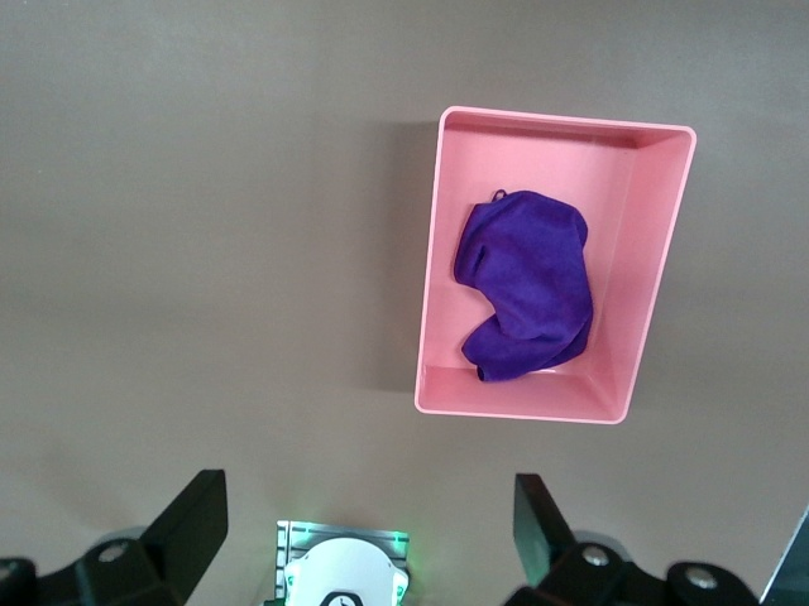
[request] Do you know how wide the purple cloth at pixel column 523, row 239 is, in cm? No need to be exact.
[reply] Looks like 14 cm.
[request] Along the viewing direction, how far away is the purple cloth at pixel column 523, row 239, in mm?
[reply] I'd estimate 568 mm.
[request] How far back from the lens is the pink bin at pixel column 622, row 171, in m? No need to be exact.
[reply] Its depth is about 0.56 m.
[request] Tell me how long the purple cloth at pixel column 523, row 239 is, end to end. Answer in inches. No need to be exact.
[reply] close to 9 in
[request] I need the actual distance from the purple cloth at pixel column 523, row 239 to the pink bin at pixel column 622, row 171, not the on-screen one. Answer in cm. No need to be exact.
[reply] Somewhere around 14 cm.
